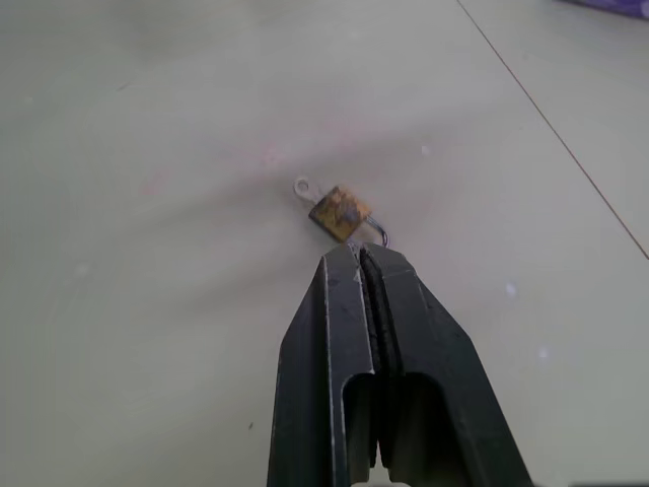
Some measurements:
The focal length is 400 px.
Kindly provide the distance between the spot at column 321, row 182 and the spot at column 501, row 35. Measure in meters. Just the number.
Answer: 0.188
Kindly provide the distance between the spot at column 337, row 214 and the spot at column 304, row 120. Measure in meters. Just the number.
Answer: 0.065
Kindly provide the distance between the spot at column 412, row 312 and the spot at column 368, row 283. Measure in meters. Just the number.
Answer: 0.012
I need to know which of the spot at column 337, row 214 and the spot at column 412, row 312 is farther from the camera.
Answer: spot at column 337, row 214
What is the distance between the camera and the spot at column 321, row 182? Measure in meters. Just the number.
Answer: 0.221
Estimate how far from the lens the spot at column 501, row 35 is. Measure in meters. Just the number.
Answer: 0.288
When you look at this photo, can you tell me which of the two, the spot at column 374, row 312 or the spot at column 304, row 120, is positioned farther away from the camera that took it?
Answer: spot at column 304, row 120
